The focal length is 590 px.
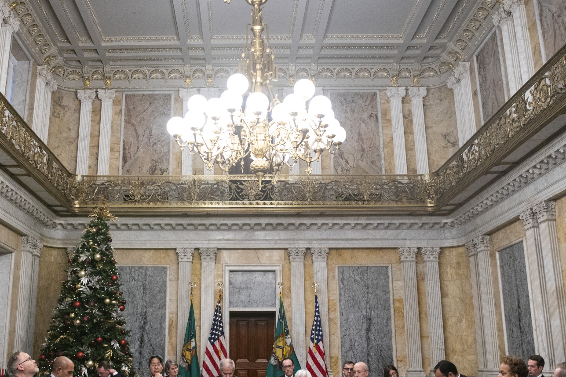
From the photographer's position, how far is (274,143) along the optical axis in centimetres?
778

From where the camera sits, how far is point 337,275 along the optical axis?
13402 millimetres

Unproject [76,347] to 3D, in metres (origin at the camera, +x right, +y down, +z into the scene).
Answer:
(-3.80, 2.94, 10.52)

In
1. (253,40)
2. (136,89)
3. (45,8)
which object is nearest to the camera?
(253,40)

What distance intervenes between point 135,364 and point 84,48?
7.25 metres

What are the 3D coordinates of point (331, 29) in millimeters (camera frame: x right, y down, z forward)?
(1062, -3554, 13202)

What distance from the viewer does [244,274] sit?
1331cm

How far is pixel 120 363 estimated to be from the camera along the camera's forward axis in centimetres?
1071

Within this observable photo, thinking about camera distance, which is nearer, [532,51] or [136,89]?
[532,51]

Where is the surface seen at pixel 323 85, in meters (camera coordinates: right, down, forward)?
(0.99, -2.53, 14.52)

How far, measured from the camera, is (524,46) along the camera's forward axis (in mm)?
10850

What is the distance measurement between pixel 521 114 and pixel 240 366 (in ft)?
25.0

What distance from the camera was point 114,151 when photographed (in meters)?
13.8

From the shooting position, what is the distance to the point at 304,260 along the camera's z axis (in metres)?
13.4

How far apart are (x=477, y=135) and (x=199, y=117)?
5.93 m

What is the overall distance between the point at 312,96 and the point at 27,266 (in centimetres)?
758

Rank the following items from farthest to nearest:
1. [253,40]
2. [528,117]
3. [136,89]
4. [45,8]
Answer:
[136,89]
[45,8]
[528,117]
[253,40]

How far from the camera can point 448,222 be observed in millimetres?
13498

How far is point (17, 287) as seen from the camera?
11.4 metres

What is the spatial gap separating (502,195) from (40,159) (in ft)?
28.6

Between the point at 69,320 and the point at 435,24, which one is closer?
the point at 69,320

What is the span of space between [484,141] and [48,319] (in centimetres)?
964

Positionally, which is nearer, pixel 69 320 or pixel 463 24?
pixel 69 320
